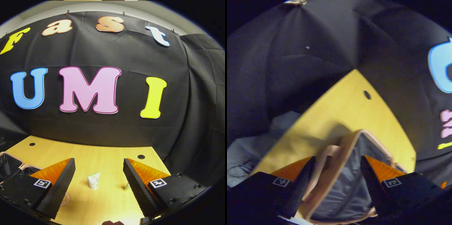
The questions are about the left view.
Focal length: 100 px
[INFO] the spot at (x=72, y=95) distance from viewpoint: 56.5 cm
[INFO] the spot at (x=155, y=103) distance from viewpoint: 62.6 cm
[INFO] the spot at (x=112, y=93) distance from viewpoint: 58.2 cm
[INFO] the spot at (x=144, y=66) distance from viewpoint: 55.7 cm
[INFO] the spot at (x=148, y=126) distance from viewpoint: 67.9 cm
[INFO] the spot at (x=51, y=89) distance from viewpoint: 53.9 cm
